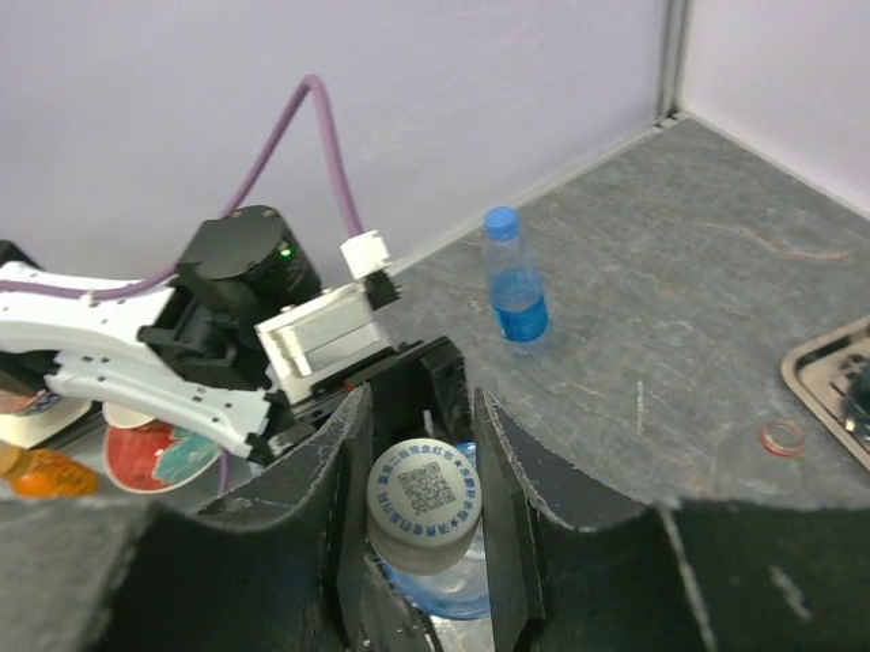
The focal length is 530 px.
Q1. Which way does the metal tray at <820, 370> travel if it's shoved inward, toward the photo's middle, right or left?
A1. left

Q2. Which way should the gripper drift, left or right, to bump into the metal tray at <820, 370>?
A2. right

Q3. Rebuilding this photo as paper cutout layers, should the bottle at <518, 302> be placed behind the white cap at <424, 501>?
A3. yes

Q4. In OpenGL-style texture coordinates with v = 0 at the bottom of the image, which has the smaller v, the bottle at <518, 302> or the white cap at <424, 501>?
A4. the white cap

Q5. At a constant speed, which of the bottle at <518, 302> or the white cap at <424, 501> would the camera reach sooner if heading straight for it?
A5. the white cap

